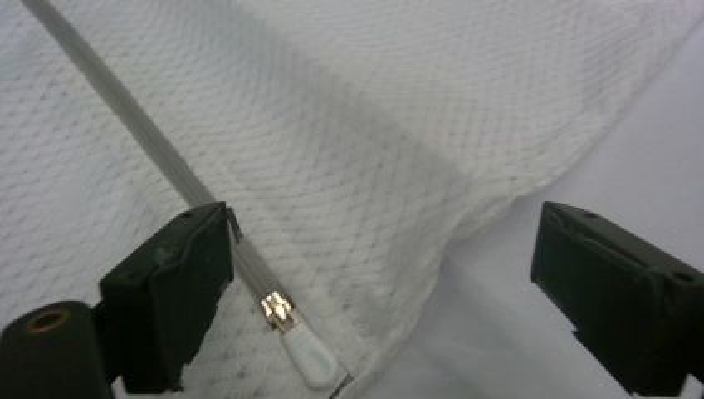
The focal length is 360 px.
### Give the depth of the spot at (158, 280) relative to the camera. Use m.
0.066 meters.

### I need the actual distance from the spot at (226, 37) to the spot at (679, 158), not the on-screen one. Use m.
0.223 meters.

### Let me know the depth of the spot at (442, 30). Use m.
0.195 meters.

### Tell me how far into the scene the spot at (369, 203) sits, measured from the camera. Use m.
0.134 meters.

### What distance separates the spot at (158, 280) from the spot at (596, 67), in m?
0.211 meters.

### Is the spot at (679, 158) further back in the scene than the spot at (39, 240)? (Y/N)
Y.

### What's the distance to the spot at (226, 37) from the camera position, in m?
0.183 meters.

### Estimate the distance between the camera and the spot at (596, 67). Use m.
0.179 meters.

